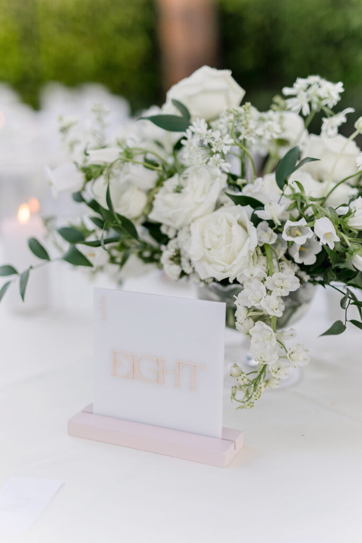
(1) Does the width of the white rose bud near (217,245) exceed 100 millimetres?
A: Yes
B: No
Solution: B
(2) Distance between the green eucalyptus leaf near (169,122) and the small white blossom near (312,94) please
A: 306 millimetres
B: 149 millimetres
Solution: B
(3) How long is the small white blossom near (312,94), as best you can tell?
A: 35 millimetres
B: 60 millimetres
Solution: B
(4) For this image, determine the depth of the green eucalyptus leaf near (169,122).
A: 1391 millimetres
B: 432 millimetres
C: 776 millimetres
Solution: C
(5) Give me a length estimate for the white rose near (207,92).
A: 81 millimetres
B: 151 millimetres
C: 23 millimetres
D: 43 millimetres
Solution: A
